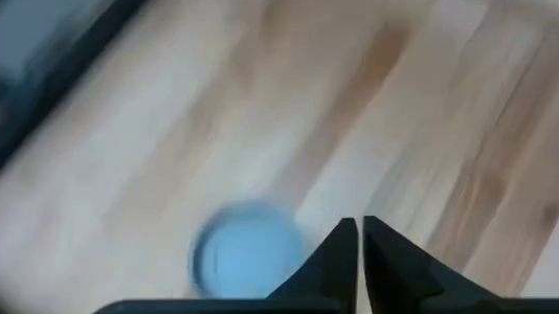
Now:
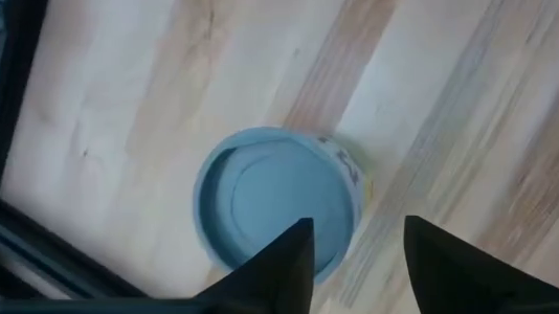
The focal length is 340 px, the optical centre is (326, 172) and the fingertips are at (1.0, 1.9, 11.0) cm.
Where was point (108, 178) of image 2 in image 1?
[72, 241]
